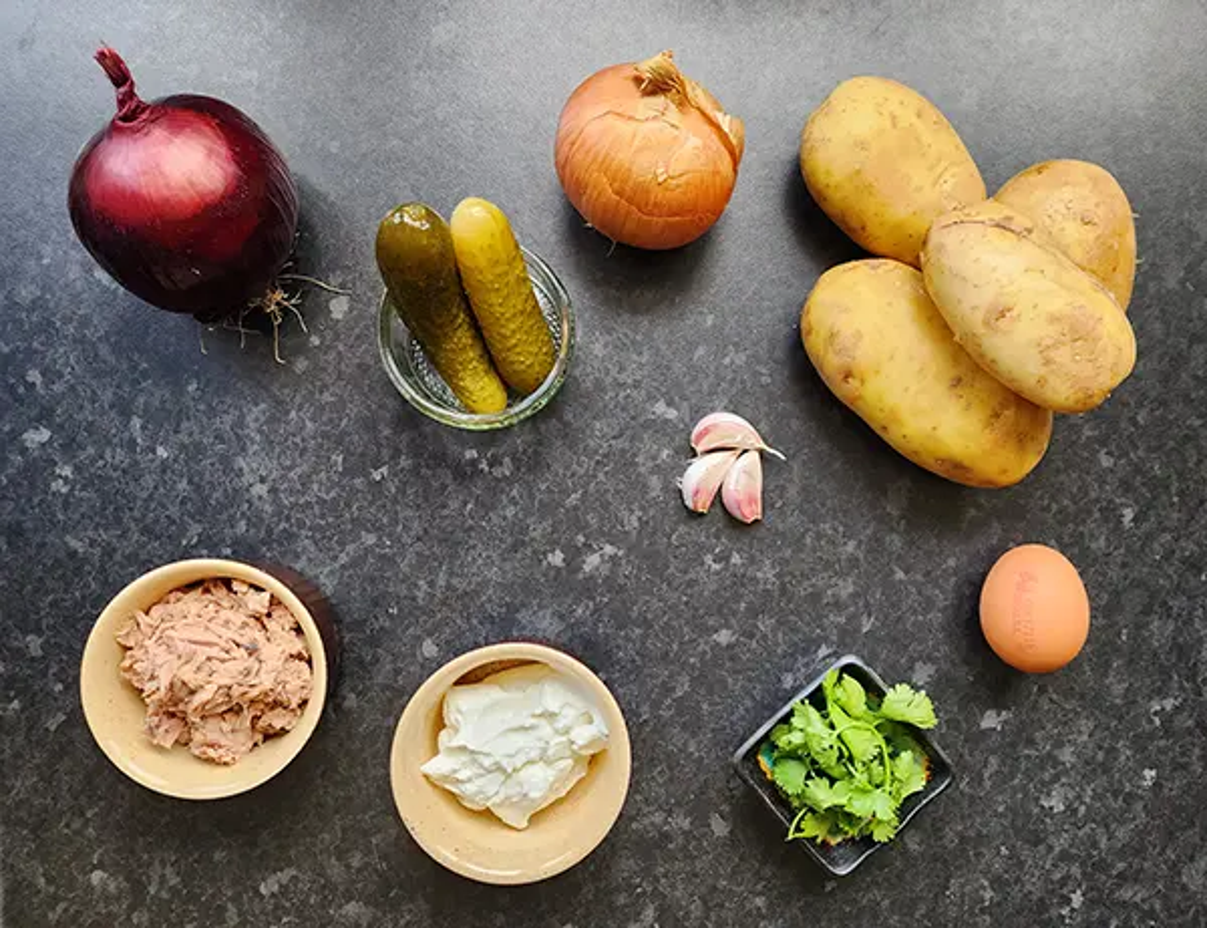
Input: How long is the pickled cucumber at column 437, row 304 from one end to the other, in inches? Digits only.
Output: 3.4
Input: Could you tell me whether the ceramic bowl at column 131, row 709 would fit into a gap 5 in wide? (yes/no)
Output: Yes
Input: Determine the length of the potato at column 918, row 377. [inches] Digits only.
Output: 4.4
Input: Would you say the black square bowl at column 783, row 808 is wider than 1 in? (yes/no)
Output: Yes
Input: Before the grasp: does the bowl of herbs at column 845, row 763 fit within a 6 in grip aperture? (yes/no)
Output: Yes
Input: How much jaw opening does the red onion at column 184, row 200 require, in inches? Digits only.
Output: 3.2
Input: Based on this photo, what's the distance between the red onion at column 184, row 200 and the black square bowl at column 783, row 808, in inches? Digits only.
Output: 13.5
